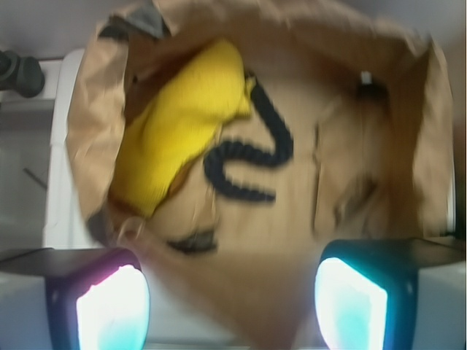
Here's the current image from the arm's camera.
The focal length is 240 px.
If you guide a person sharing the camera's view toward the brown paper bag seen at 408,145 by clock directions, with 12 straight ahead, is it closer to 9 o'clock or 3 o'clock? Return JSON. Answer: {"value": "3 o'clock"}
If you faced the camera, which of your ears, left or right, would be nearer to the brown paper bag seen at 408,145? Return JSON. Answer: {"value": "left"}
